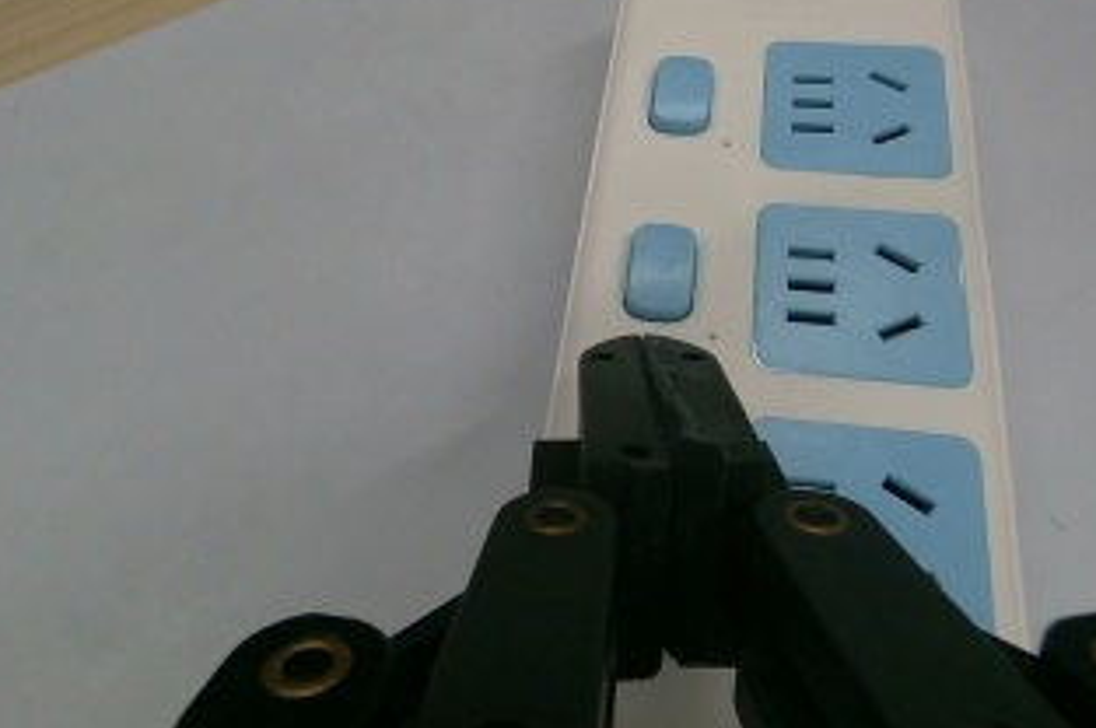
One of the blue switches measures 1.1 centimeters across.
The blue switches appear at a camera distance of 12.8 centimeters.
